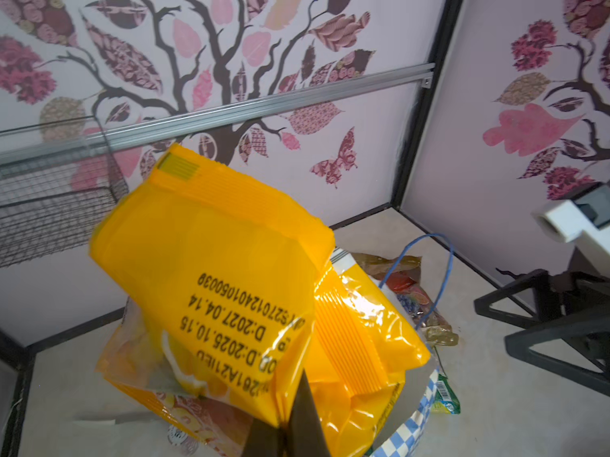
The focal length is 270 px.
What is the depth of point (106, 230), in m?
0.080
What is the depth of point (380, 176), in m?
0.958
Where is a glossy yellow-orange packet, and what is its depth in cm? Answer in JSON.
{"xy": [209, 246], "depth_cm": 7.8}
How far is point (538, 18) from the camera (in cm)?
55.0
